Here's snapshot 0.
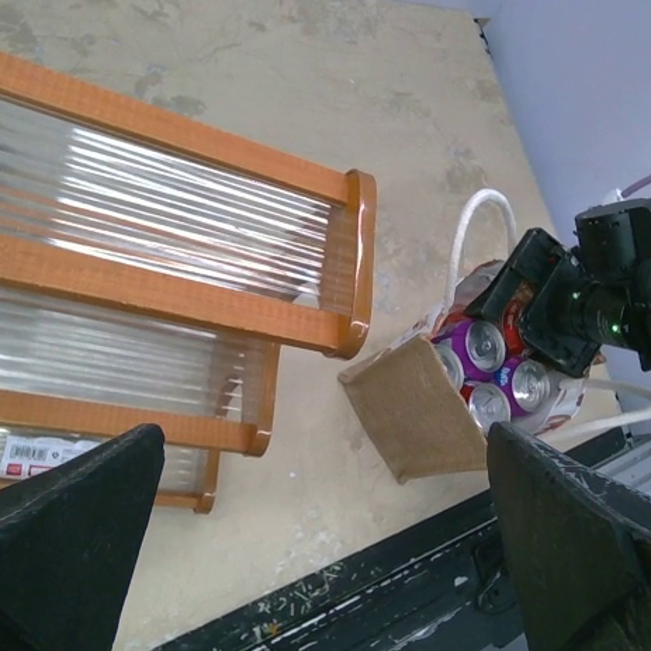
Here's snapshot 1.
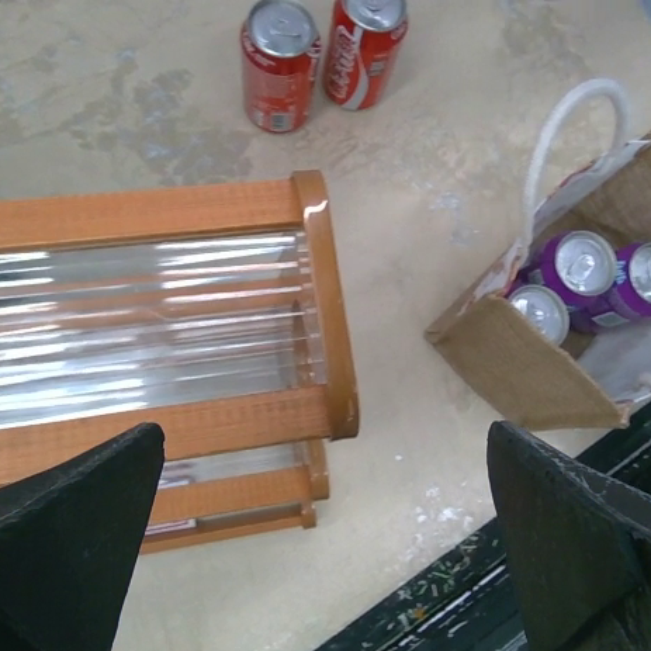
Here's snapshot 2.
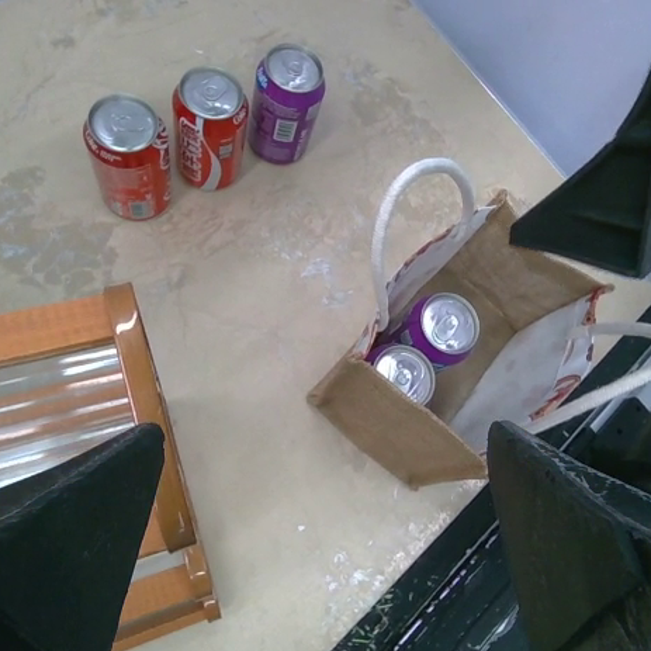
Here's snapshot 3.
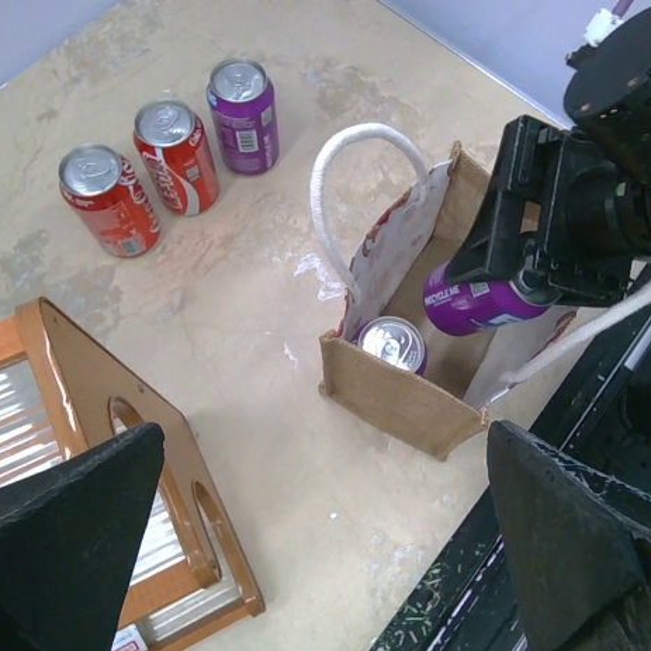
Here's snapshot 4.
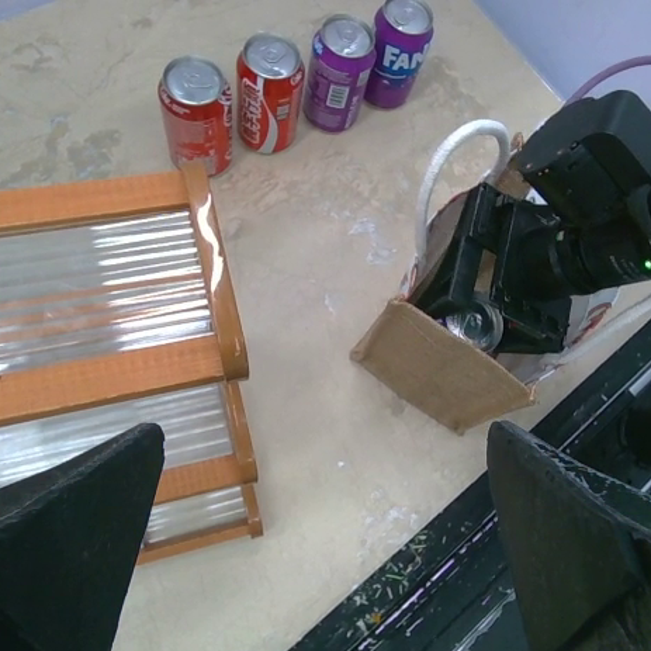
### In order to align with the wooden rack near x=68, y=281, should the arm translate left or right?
left

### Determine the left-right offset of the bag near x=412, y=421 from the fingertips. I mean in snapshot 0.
right 67 millimetres

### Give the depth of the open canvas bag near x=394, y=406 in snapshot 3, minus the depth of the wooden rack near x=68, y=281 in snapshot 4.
220 millimetres

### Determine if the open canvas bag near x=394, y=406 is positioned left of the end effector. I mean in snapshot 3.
no

